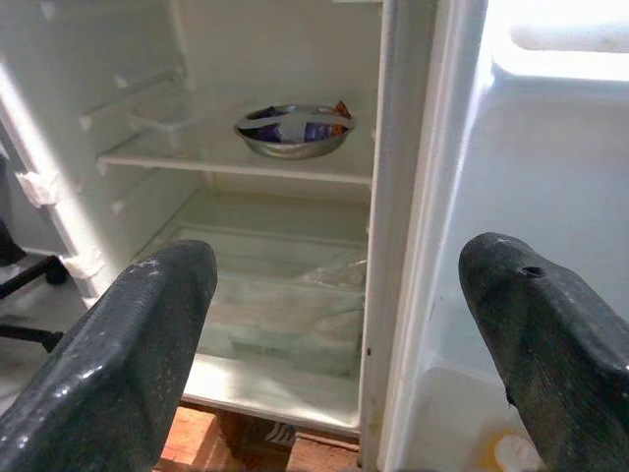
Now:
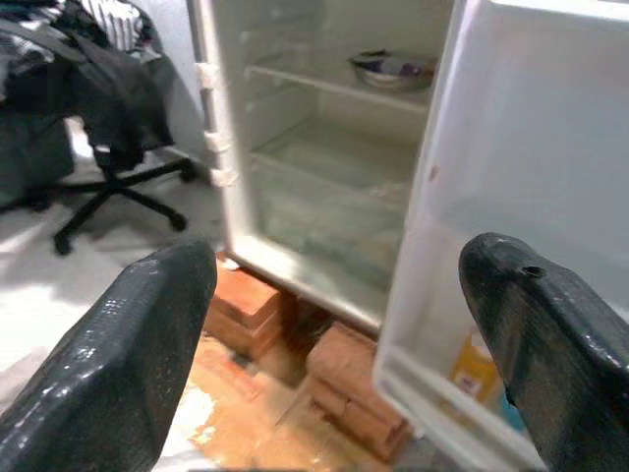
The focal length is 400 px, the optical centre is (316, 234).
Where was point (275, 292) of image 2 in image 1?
[212, 418]
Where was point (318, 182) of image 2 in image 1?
[233, 277]
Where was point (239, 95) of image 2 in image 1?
[98, 198]
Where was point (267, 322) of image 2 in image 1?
[212, 456]
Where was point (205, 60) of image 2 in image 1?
[33, 169]
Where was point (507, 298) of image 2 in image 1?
on the gripper
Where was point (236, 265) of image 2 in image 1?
hidden
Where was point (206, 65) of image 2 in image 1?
[36, 175]
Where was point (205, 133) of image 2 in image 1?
[62, 259]
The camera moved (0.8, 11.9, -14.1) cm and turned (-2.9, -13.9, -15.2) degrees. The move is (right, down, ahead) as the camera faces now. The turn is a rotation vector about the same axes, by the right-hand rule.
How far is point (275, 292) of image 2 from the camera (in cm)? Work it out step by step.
Same point in image 1: (212, 418)
Lens distortion: small
Without the rotation = (212, 418) rotated by (2.9, 13.9, 15.2) degrees = (273, 368)
Shift in y = 368 − 292 = 76 px
Pixels from centre = 368 − 234 = 134 px
Depth = (focal length × move down − pixels from centre × move ahead) ÷ shift = (400 × 11.9 − 134 × (-14.1)) ÷ 76 = (4760 − (-1889.4)) ÷ 76 = 6649.4 ÷ 76 = 87.5 cm
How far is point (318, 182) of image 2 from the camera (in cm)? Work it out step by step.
Same point in image 1: (233, 277)
Lens distortion: small
Without the rotation = (233, 277) rotated by (2.9, 13.9, 15.2) degrees = (325, 246)
Shift in y = 246 − 182 = 64 px
Pixels from centre = 246 − 234 = 12 px
Depth = (focal length × move down − pixels from centre × move ahead) ÷ shift = (400 × 11.9 − 12 × (-14.1)) ÷ 64 = (4760 − (-169.2)) ÷ 64 = 4929.2 ÷ 64 = 77.0 cm
